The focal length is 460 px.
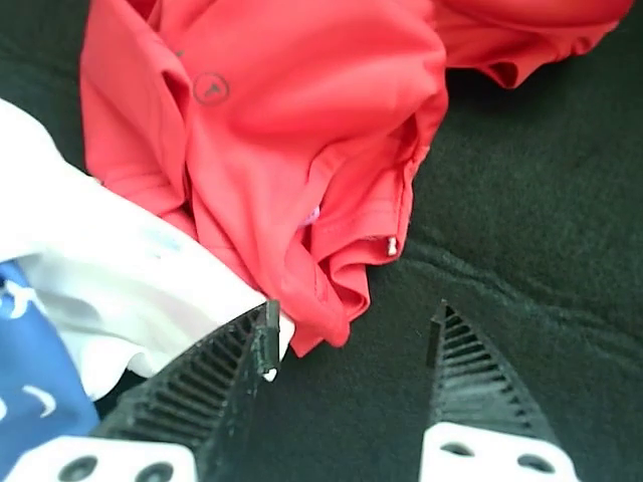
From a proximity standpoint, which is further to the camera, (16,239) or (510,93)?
(510,93)

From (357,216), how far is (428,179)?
44 mm

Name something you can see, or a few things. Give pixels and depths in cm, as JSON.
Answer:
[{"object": "crumpled red cotton shirt", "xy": [292, 132], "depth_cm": 16.9}, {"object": "white cloth", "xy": [112, 282], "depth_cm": 14.0}]

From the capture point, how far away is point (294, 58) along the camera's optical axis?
15.8 cm

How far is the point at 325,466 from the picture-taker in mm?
179

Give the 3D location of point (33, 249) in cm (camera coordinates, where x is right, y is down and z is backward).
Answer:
(-7.9, 0.4, -13.0)

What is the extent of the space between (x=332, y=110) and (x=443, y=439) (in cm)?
11.8

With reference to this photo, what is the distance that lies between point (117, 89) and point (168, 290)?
86 mm

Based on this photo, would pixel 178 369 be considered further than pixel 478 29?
No

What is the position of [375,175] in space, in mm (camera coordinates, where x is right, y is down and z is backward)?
(27, -24, -186)

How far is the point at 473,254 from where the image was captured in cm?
19.2

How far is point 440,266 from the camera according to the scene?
19.1cm

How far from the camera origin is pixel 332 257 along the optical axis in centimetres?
17.6

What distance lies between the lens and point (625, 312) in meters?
0.181

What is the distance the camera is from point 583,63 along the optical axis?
0.683 ft

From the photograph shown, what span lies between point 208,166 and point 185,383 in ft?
0.303

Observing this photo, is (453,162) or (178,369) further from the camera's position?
(453,162)

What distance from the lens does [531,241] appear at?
193mm
